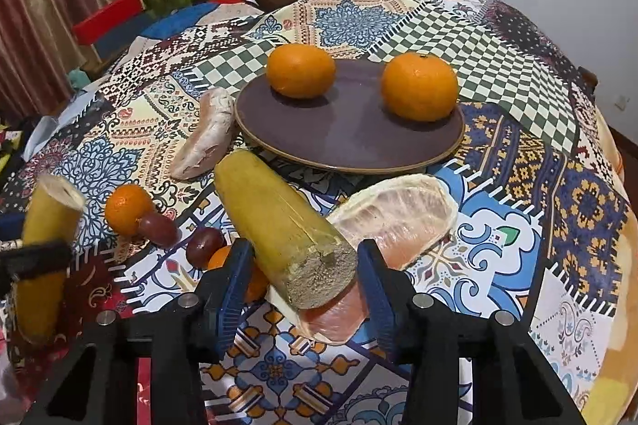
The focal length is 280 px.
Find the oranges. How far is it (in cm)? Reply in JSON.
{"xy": [300, 71], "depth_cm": 22.5}
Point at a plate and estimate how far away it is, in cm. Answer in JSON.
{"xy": [348, 136], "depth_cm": 21.5}
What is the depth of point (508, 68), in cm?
27.1
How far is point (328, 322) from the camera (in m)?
0.125
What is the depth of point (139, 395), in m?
0.095
